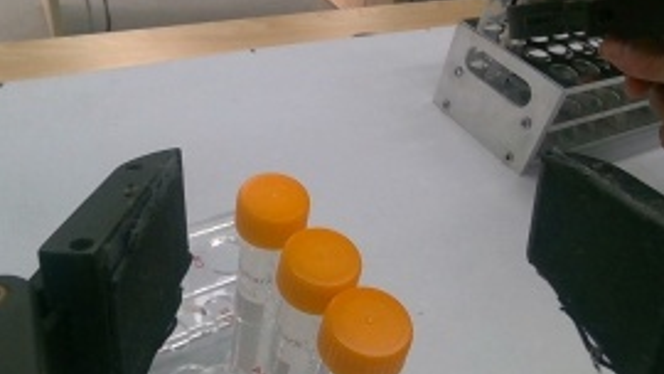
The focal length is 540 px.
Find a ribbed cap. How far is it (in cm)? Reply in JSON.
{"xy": [365, 340], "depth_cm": 11.8}
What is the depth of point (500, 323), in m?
0.278
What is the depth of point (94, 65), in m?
0.455
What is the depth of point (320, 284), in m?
0.130
